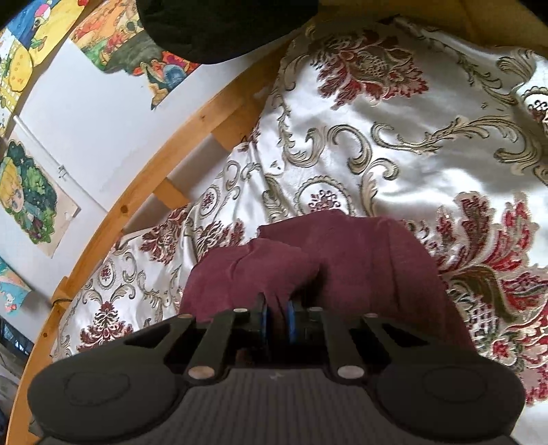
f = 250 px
the point at (163, 99) depth from viewpoint:
48.0 cm.
nearest to cam (the point at (485, 179)|the point at (409, 124)):
The point at (485, 179).
distance from the point at (485, 179) to the point at (121, 206):
64.8 cm.
the point at (198, 131) distance to camera:
47.7 cm.
